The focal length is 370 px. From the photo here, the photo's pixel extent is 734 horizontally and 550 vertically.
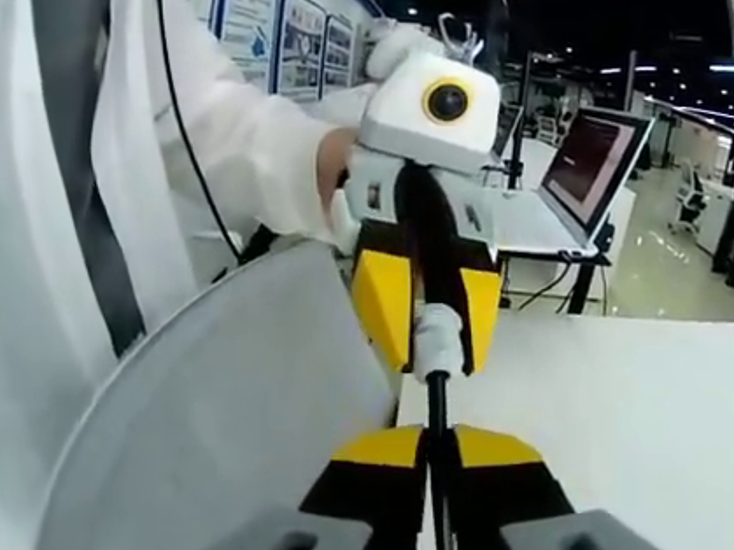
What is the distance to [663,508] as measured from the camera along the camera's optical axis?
250 mm

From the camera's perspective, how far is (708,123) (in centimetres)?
322.7

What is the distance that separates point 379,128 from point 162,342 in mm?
186

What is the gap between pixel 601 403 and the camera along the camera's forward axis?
0.416 meters

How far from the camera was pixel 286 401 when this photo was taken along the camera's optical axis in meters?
0.298

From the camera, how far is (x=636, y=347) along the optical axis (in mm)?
513

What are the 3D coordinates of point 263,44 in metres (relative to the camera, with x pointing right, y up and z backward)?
(-0.759, 1.480, -2.036)

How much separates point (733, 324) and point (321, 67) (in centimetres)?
340.6

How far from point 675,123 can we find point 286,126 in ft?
19.559

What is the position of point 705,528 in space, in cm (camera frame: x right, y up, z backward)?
(35.2, -30.1, -20.3)

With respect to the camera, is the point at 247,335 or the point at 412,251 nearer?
the point at 412,251

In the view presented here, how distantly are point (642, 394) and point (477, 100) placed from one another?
50.2 centimetres

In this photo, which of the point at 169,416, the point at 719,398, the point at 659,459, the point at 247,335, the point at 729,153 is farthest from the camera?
the point at 729,153

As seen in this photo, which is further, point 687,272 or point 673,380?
point 687,272

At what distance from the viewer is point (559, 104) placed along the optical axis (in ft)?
13.368

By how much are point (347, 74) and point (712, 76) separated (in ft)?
16.854

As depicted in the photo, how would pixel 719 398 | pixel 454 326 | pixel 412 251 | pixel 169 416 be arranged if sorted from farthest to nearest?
pixel 719 398
pixel 169 416
pixel 412 251
pixel 454 326

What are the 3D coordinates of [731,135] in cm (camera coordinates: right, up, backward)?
(501.3, 201.2, -299.6)

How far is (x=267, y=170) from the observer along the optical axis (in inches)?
11.27

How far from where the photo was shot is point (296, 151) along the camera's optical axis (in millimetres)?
276

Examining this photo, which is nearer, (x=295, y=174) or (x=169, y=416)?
(x=169, y=416)

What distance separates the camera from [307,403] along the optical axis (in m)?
0.321

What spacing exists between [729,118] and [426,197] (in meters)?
6.163
